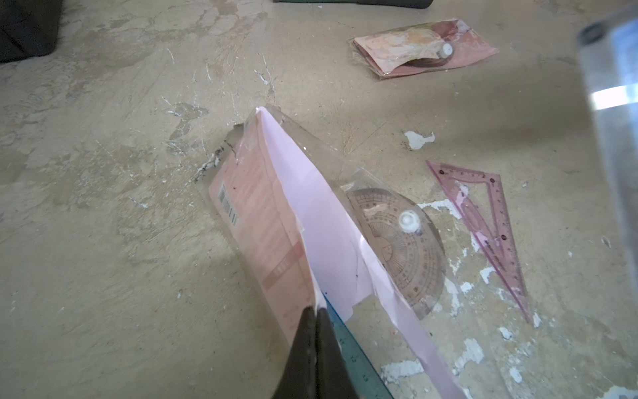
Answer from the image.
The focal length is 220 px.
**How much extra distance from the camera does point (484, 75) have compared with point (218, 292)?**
Around 4.4 in, I think.

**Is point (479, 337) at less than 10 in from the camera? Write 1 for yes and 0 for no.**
1

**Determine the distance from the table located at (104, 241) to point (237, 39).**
About 9.4 in, straight-line.

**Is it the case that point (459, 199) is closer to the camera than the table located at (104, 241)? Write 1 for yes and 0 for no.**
0

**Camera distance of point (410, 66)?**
Maybe 10.3 in.

